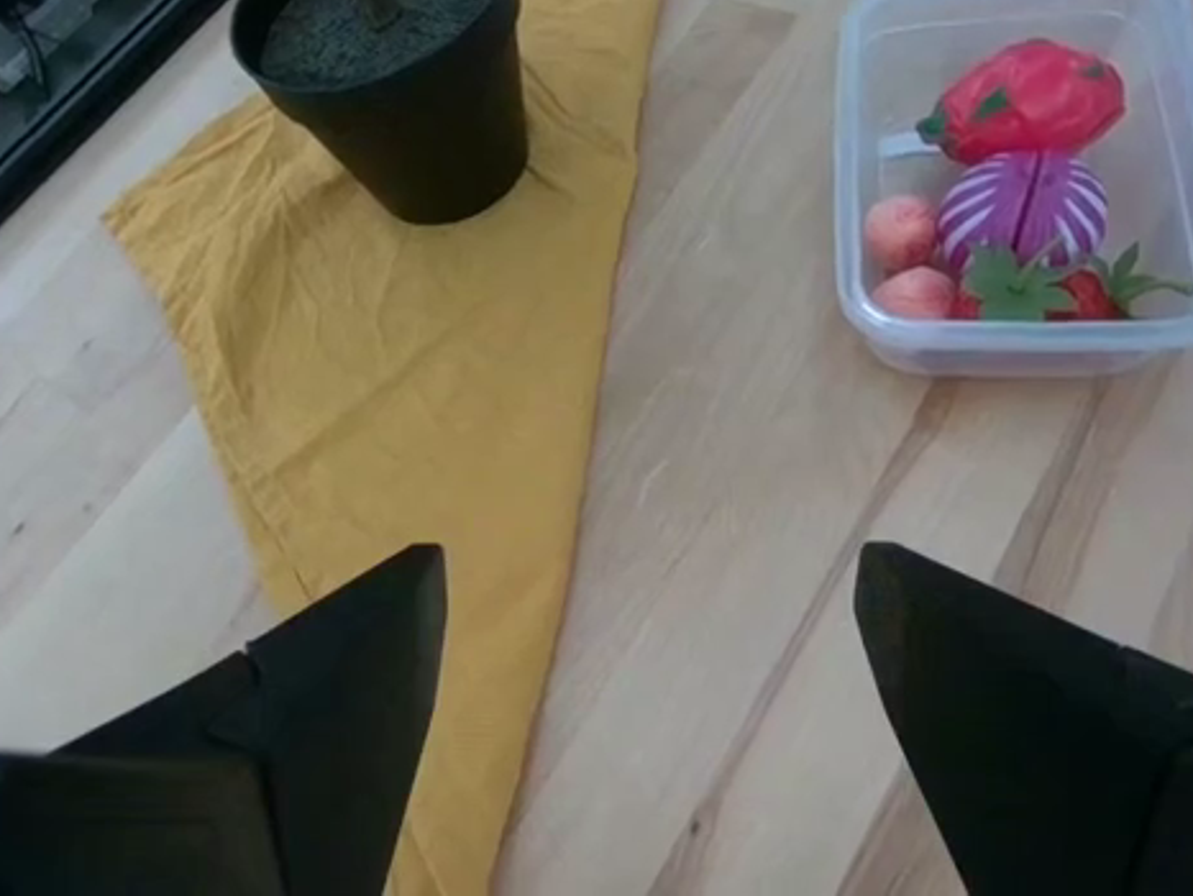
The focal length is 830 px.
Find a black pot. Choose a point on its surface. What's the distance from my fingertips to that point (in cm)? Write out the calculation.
Where the fingertips would meet: pixel (659, 588), depth ≈ 11.0 cm
Black pot: pixel (418, 126), depth ≈ 33.0 cm
Ahead = object depth - fingertip depth = 33.0 - 11.0 = 22.0 cm
Right of the fingertips ≈ -7.6 cm
Down from the fingertips ≈ -14.5 cm
Total distance = sqrt(ahead^2 + right^2 + down^2) = sqrt(22.0^2 + (-7.6)^2 + (-14.5)^2) = 27.4 cm
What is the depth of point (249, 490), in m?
0.348
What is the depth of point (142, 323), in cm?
41.0
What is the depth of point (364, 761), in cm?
7.8
